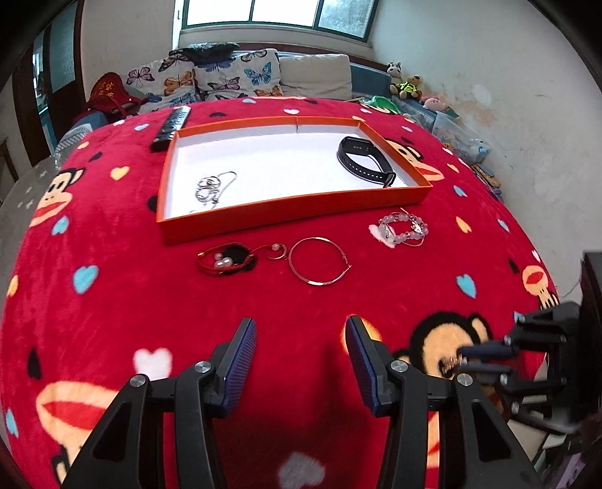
Do you see an orange tray anywhere?
Yes.
Locate the black remote with one point. If something is missing from the image, reply 'missing'.
(171,126)
Along the camera's viewing axis, how much farther is the spot at (174,154) than the spot at (403,275)?
4.1 cm.
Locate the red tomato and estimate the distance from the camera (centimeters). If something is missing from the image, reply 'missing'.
missing
